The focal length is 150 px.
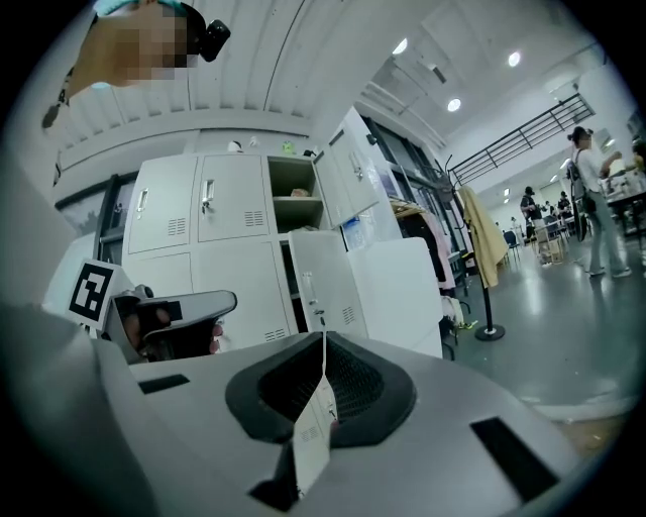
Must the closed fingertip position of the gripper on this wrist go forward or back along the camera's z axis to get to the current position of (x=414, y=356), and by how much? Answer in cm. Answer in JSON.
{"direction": "back", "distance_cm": 4.6}

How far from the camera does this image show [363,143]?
1.860m

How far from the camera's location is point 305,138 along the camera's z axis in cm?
138.9

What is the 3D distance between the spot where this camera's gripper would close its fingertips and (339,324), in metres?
0.469

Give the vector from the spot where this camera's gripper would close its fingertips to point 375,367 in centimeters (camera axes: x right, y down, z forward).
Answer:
(3.0, -0.5, -5.0)

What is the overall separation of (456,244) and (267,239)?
457.2cm

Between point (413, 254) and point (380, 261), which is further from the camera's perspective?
point (413, 254)

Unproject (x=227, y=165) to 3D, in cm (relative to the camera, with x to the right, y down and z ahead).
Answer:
(-41.5, -40.3, 53.8)

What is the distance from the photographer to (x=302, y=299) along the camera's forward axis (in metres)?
0.465

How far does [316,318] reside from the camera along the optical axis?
1.533 feet

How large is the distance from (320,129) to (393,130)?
382.1cm

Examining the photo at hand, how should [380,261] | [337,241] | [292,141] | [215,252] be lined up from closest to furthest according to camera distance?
[215,252]
[380,261]
[337,241]
[292,141]

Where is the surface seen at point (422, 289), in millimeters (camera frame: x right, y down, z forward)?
(510, 162, 697)

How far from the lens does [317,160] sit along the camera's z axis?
2.399ft

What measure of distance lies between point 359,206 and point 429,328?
2.390 feet

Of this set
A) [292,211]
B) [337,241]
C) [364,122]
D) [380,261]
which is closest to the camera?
[380,261]

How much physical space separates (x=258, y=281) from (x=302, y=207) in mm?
455

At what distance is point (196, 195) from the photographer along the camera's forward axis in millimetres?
460

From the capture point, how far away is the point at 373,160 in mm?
1830

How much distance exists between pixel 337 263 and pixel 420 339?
580 mm

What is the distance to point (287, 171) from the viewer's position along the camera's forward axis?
0.750 meters

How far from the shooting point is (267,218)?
56.8cm

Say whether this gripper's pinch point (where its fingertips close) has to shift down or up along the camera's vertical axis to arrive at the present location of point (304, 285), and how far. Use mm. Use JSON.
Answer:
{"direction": "down", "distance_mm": 34}

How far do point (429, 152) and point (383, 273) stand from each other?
586.3cm

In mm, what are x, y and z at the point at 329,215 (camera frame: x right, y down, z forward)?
(29, -200, 706)

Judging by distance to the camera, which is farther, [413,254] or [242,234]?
[413,254]

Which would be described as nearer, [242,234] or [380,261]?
[242,234]
